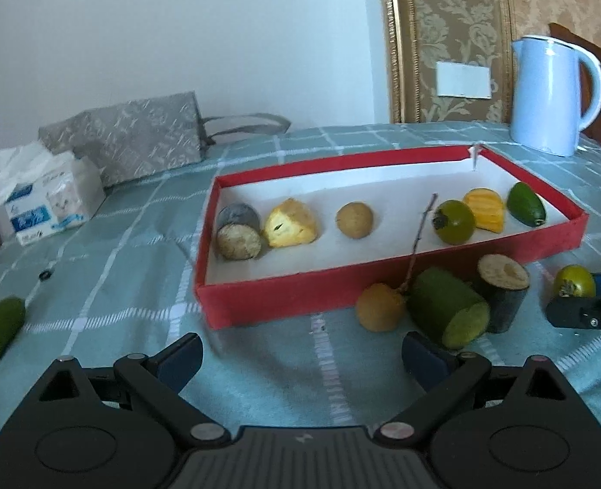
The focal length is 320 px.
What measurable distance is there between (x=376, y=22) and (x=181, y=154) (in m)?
0.56

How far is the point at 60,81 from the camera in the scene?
597 mm

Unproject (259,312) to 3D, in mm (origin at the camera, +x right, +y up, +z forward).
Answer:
(-24, -39, 183)

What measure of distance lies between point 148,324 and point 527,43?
72.6 centimetres

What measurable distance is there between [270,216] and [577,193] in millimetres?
404

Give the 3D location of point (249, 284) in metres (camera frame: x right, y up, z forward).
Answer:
(-0.027, -0.021, 0.170)

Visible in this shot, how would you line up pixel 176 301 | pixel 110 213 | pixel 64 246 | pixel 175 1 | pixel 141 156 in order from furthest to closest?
pixel 175 1, pixel 141 156, pixel 110 213, pixel 64 246, pixel 176 301

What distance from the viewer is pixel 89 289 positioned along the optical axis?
0.24 meters

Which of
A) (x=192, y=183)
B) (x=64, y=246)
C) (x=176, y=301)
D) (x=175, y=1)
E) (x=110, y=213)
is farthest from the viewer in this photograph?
(x=175, y=1)

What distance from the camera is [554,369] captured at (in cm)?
7.0

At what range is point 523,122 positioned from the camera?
49.1 cm

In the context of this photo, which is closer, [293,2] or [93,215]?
[93,215]

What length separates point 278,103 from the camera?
2.455 ft

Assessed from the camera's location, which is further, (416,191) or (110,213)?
(110,213)

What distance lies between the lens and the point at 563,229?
0.19 m

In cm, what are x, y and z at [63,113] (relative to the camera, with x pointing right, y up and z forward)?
(-63.1, 35.9, 64.1)

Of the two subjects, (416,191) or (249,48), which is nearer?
(416,191)

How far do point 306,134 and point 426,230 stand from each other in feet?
1.31

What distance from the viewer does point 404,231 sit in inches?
10.19

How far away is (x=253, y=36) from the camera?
656mm

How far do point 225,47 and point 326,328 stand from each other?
0.73m

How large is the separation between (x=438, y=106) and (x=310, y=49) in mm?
347

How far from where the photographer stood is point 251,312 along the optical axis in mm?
183
